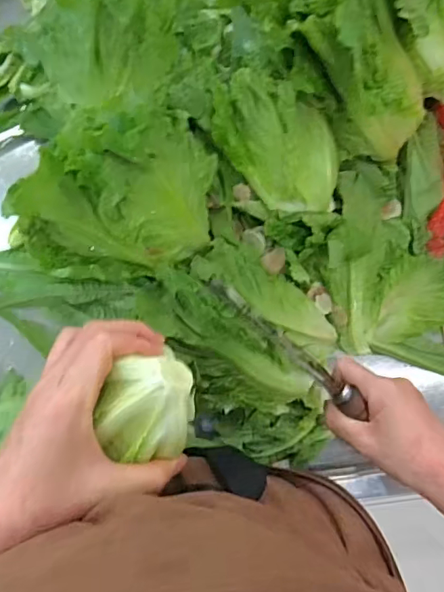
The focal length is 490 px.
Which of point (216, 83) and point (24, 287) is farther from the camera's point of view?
point (24, 287)

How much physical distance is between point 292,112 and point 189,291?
213mm

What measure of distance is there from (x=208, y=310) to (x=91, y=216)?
6.23 inches

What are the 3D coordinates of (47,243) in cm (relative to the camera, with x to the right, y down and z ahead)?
(-18.9, -5.7, 52.6)

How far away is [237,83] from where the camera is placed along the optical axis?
19.24 inches

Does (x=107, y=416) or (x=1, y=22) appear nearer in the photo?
(x=107, y=416)

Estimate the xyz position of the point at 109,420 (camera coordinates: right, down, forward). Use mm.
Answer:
(-71, 78, 311)

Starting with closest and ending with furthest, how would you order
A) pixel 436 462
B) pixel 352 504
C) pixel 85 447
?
pixel 85 447, pixel 436 462, pixel 352 504

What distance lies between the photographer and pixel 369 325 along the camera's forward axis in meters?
0.576

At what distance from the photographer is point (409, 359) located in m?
0.587

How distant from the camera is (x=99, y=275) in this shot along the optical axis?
0.543 metres

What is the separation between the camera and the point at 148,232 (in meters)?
0.518

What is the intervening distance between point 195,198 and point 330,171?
14.7 cm

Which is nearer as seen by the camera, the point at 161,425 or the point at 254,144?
the point at 161,425

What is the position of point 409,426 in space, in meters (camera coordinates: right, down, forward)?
(0.146, 0.101, 0.384)

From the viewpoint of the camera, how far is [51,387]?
0.310m

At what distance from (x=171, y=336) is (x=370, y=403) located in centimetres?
22.3

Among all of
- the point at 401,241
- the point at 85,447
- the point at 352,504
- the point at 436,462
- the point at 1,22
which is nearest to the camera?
the point at 85,447

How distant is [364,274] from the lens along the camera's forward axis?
0.570m

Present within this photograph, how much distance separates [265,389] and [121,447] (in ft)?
0.837

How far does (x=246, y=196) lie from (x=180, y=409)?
331mm

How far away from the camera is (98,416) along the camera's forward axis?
0.315m

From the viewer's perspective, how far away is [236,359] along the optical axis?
54.9 cm
